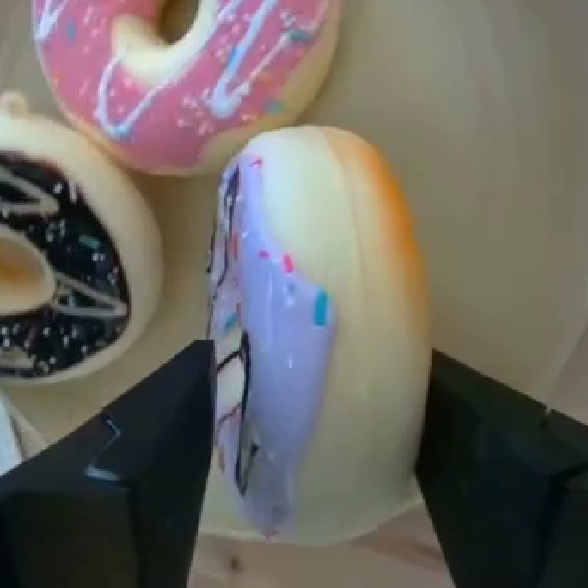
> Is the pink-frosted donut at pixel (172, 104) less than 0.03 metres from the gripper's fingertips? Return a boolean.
false
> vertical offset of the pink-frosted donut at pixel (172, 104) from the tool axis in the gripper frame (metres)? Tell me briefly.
Move the gripper 0.048 metres up.
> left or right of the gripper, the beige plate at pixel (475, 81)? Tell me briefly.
Hmm, right.
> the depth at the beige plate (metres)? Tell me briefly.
It's about 0.124 metres away.
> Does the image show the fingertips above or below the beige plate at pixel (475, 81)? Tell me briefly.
In the image, the fingertips are below the beige plate at pixel (475, 81).
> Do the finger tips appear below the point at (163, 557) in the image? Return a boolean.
False.
